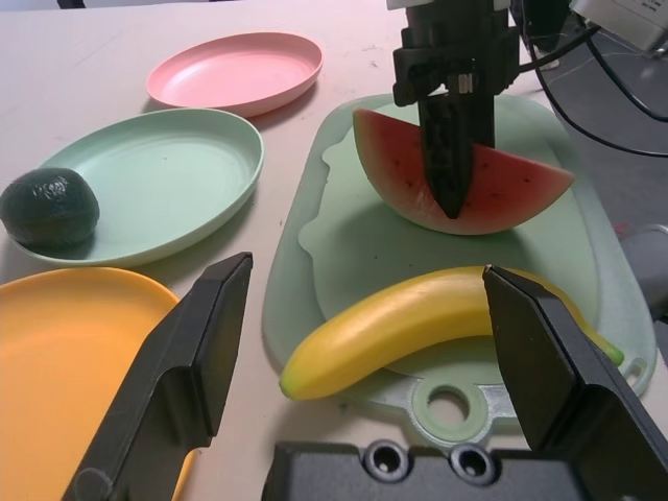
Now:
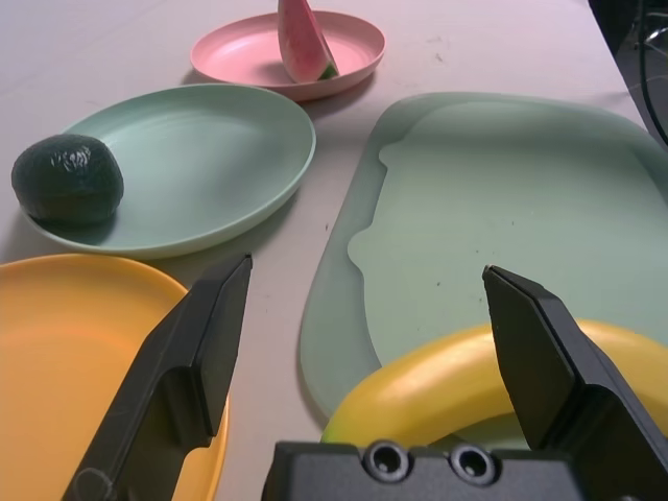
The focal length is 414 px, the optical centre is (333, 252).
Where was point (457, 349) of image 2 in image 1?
[381, 299]
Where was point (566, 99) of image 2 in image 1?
hidden
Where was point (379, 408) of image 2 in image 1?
[321, 349]
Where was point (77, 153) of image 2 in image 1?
[55, 183]
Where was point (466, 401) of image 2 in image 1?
[389, 337]
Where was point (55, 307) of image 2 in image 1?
[51, 316]
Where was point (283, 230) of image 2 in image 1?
[243, 229]
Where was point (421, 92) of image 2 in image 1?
[357, 97]
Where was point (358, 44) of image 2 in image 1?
[300, 59]
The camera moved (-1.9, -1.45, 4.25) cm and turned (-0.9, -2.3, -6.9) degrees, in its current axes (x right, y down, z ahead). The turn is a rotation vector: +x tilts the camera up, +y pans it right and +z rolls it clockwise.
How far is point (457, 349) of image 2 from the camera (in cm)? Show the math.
Match in image 1: (381, 299)
Lens distortion: small
With the camera's turn undone = (381, 299) rotated by (0.9, 2.3, 6.9) degrees = (392, 299)
Parallax in x = 392 - 457 = -65 px
Pixels from centre = 392 - 333 = 59 px
Depth = (focal length * move right - pixels from centre * move ahead) / parallax = (414 * (-1.9) - 59 * 4.25) / (-65) = (-786.6 - 250.75) / (-65) = -1037.35 / (-65) = 16.0 cm
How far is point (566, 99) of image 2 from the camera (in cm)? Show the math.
Match in image 1: hidden, so can't triangulate
Depth ≈ 36.1 cm
